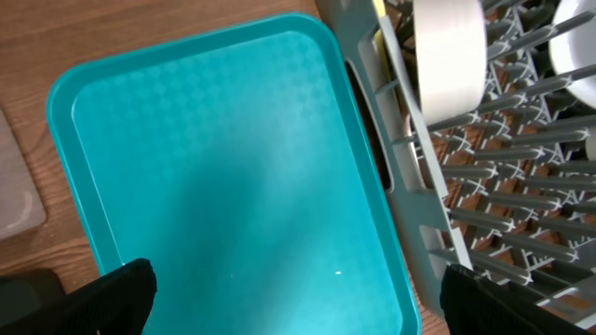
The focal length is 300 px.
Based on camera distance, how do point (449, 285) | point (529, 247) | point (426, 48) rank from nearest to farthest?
point (449, 285), point (426, 48), point (529, 247)

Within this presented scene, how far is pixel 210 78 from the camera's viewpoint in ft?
1.06

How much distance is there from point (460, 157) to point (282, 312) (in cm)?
27.3

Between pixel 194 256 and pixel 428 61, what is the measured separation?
0.946 feet

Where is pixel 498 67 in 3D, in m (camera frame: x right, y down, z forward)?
(0.240, -0.121, 0.360)

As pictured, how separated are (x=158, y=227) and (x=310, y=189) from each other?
0.546 feet

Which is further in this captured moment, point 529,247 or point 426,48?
point 529,247

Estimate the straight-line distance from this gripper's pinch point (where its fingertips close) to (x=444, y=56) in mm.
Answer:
205

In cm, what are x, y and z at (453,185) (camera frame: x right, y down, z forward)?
(18.3, 2.1, 35.7)

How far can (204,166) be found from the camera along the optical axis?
323mm

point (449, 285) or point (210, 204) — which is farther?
point (210, 204)

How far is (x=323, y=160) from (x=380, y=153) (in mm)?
63

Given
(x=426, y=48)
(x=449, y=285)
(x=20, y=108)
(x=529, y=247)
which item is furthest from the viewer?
(x=529, y=247)

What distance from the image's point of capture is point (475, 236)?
35.2 cm

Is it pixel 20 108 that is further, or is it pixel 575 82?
pixel 575 82

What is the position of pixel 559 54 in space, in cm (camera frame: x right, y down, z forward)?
(29.6, -12.9, 34.0)

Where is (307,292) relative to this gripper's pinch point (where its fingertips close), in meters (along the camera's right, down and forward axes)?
(0.011, 0.106, 0.243)

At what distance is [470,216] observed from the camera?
1.048ft

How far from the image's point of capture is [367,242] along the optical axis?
0.35 metres

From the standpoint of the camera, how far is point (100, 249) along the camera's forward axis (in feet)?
0.98

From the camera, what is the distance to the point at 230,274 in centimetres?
32.7

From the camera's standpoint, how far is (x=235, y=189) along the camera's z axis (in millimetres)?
327

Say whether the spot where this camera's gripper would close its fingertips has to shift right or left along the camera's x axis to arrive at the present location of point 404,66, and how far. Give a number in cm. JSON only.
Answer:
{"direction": "right", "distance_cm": 8.8}

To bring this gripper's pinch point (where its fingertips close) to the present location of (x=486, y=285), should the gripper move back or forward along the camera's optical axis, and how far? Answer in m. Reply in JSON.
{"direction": "back", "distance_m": 0.020}

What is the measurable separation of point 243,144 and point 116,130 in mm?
130

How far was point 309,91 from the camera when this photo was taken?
1.109ft

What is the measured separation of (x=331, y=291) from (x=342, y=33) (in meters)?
0.28
